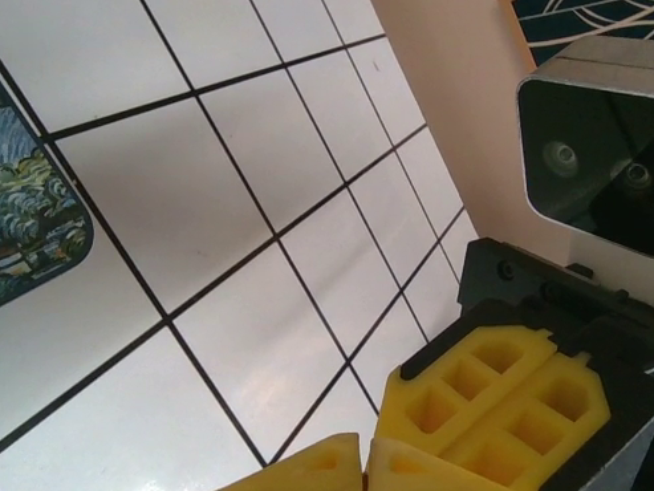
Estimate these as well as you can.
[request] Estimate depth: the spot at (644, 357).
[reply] The depth is 117 mm.
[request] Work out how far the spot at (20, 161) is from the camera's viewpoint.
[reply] It's about 157 mm away.
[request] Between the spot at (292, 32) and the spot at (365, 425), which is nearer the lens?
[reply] Closer: the spot at (365, 425)
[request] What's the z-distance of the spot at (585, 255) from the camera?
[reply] Looks like 155 mm.
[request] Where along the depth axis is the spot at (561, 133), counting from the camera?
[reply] About 119 mm.
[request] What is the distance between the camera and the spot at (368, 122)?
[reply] Roughly 474 mm.
